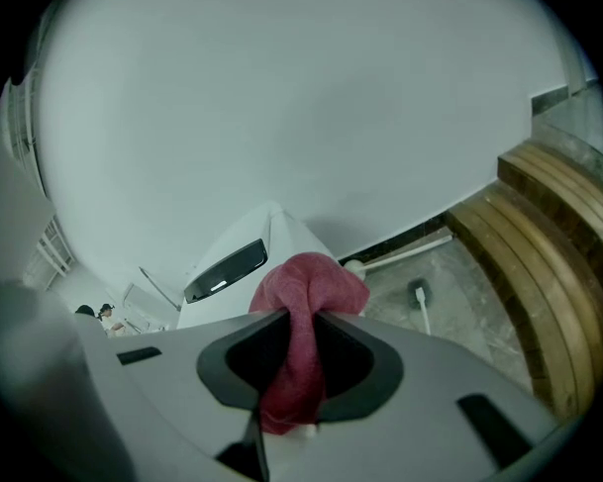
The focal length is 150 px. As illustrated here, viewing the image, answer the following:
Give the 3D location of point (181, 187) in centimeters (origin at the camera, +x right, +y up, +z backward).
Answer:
(-44.0, 19.5, -44.4)

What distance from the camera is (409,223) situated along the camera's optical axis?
50.8 cm

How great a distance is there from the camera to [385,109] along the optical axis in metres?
0.280

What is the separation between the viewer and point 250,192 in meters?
0.458

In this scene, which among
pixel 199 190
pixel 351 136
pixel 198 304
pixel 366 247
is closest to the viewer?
pixel 198 304

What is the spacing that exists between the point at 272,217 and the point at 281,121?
0.903 feet

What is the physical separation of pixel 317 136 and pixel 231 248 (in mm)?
348

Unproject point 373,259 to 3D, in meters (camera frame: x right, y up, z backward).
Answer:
(0.327, -0.086, -0.637)

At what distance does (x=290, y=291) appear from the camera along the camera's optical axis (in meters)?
0.110

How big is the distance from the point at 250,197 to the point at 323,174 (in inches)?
9.73

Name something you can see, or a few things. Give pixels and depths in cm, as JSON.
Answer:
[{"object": "brush", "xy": [420, 298], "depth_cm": 40.1}, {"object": "lid", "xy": [241, 256], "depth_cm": 22.4}, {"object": "cloth", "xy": [302, 333], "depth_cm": 10.0}]

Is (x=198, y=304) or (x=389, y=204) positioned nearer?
(x=198, y=304)

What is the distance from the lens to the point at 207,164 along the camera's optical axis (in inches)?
15.56

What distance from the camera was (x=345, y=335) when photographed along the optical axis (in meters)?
0.073

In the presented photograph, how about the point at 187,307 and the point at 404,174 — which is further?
the point at 404,174

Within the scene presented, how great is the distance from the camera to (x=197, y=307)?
0.254 metres

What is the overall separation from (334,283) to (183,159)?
0.574 metres

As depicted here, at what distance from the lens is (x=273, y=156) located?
0.384m
